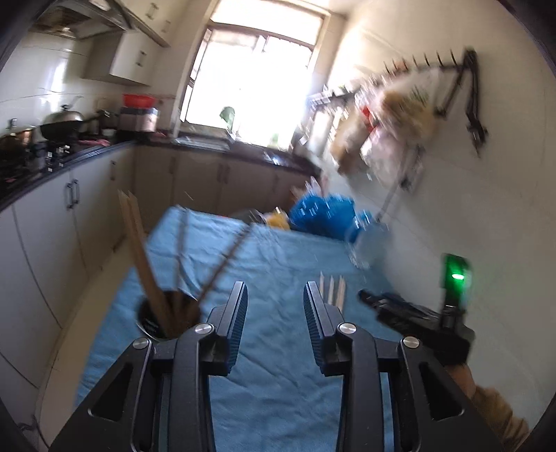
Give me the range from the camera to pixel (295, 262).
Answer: 572 mm
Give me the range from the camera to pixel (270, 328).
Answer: 353 mm
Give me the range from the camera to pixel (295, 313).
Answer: 402 mm
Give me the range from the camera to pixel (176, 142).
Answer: 1354 mm
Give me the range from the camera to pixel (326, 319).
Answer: 85 mm
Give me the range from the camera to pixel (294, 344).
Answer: 336 mm
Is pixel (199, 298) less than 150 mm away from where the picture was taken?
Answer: No
